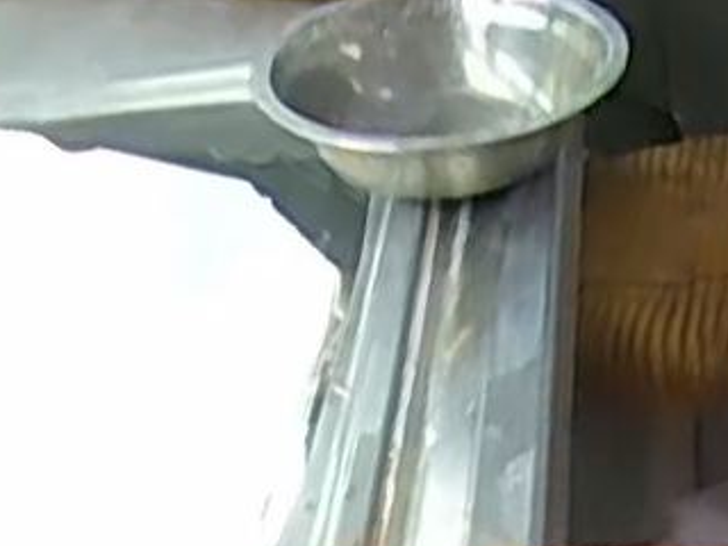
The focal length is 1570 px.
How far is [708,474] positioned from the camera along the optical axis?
1.010 m

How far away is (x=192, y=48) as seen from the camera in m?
0.946

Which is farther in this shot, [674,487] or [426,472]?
[674,487]

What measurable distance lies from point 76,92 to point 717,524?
0.494m

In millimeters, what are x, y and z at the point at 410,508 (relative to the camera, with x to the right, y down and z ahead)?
(16, 81, 534)

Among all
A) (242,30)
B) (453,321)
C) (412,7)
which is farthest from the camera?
(242,30)

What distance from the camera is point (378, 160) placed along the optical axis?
26.84 inches

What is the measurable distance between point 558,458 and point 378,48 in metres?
0.276

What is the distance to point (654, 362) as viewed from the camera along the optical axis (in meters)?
1.012

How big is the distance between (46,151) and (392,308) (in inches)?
8.53

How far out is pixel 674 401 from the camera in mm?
992

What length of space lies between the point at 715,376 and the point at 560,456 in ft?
1.495

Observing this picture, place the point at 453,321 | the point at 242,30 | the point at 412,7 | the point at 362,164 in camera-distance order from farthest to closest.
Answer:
the point at 242,30 > the point at 412,7 > the point at 362,164 > the point at 453,321

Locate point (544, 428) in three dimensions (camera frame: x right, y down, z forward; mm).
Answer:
(63, 54, 542)

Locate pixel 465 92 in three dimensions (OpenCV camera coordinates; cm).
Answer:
(4.9, -8.8, 75.9)

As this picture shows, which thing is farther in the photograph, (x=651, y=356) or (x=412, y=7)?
(x=651, y=356)

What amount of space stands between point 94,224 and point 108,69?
0.750 feet

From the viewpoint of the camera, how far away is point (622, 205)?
1142 millimetres

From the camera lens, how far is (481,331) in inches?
24.02

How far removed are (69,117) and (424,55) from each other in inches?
10.83

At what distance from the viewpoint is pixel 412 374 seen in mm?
598

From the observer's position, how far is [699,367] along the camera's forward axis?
39.18 inches
